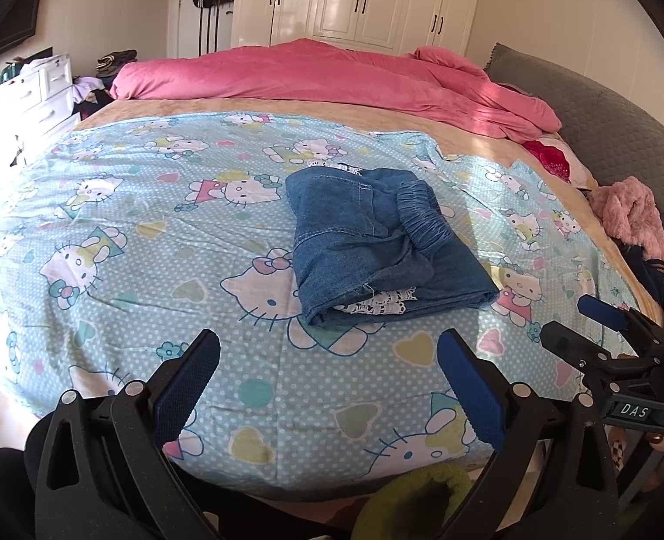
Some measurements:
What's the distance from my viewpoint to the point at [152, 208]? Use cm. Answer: 26.6
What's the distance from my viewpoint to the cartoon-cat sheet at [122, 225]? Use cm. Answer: 23.4
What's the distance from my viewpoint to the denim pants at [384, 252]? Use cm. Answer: 19.7
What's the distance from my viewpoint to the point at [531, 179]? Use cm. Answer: 54.0
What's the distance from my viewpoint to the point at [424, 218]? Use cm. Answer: 22.2
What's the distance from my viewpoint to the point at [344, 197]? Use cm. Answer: 25.4
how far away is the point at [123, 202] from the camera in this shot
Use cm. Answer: 26.3
